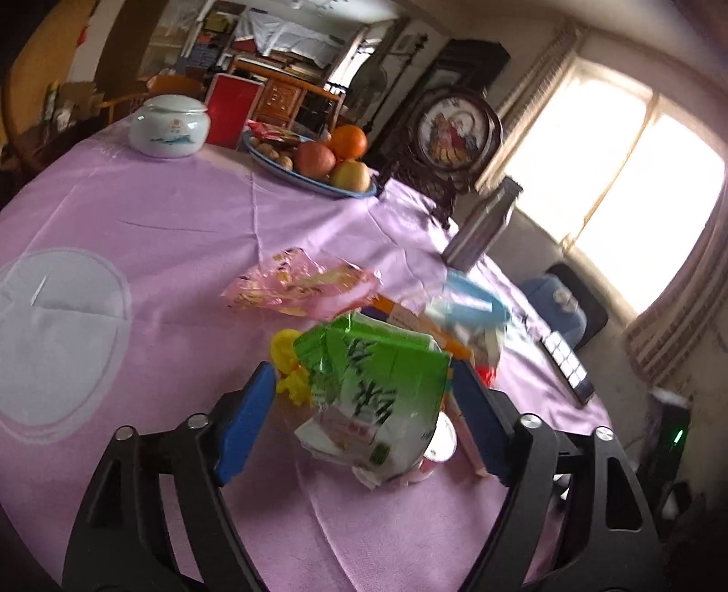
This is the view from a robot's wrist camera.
- The pink wrapper or point (x=391, y=279), farther from camera?
- Between the pink wrapper and point (x=391, y=279), the greater distance from the camera belongs to point (x=391, y=279).
- Point to the fruit plate, then give the depth in inches.
- (x=313, y=177), 18.5 inches
- What distance is the steel flask from the camera at?
- In camera coordinates, the steel flask has a depth of 18.4 inches.
- Need depth of point (x=458, y=173) from the camera.
- Point (x=458, y=173) sits 25.4 inches from the camera.
- Does the photo show a yellow toy? Return a boolean.
- True
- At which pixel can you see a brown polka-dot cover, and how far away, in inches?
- I can't spot any brown polka-dot cover.
- Report the depth value at point (x=224, y=445).
- The distance between the lens and point (x=224, y=445) is 2.5 inches.
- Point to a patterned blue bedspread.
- I don't see a patterned blue bedspread.
